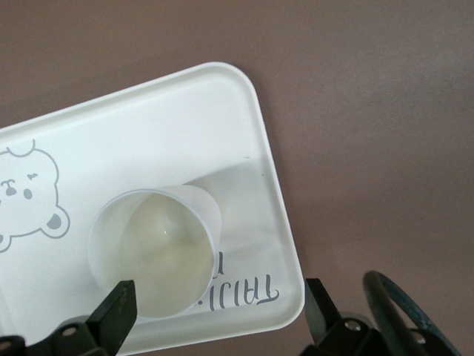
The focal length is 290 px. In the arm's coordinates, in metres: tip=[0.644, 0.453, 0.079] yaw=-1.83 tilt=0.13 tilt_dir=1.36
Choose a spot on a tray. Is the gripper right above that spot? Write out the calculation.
Tray: at (188, 126)
Where the gripper would land: (237, 238)
Error right in the image ≈ -0.039 m
Error up in the image ≈ 0.093 m
Image right, in the arm's axes = (cos(yaw), sin(yaw)) = (cos(-1.83), sin(-1.83)) = (-0.256, -0.967)
Image up, in the arm's axes = (-sin(yaw), cos(yaw)) = (0.967, -0.256)
Move = error right * image right + error up * image up = -0.039 * (-0.256, -0.967) + 0.093 * (0.967, -0.256) = (0.100, 0.014) m
Goal = tip + move = (0.644, 0.453) + (0.100, 0.014) = (0.744, 0.467) m
Length of the move = sqrt(0.100^2 + 0.014^2) = 0.101 m
Lined up (within 0.02 m)? 0.101 >= 0.02, so no
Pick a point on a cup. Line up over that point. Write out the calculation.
Cup: at (153, 237)
Where the gripper would land: (237, 238)
Error right in the image ≈ -0.068 m
Error up in the image ≈ 0.003 m
Image right, in the arm's axes = (cos(yaw), sin(yaw)) = (cos(-1.83), sin(-1.83)) = (-0.256, -0.967)
Image up, in the arm's axes = (-sin(yaw), cos(yaw)) = (0.967, -0.256)
Move = error right * image right + error up * image up = -0.068 * (-0.256, -0.967) + 0.003 * (0.967, -0.256) = (0.020, 0.065) m
Goal = tip + move = (0.644, 0.453) + (0.020, 0.065) = (0.664, 0.518) m
Length of the move = sqrt(0.020^2 + 0.065^2) = 0.068 m
Lined up before moving (within 0.02 m)? 0.068 >= 0.02, so no
